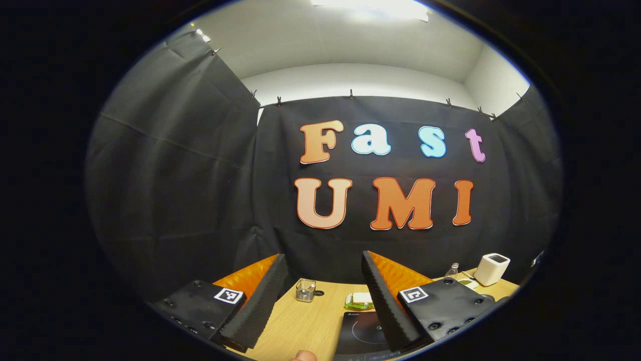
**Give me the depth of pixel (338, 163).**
Estimated at 97.2 cm.

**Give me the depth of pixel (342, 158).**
Estimated at 97.4 cm.

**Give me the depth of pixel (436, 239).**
Estimated at 68.8 cm.

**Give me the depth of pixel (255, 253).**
Estimated at 84.5 cm.

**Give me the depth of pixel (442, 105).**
Estimated at 88.3 cm.

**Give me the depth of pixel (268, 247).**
Estimated at 90.5 cm.

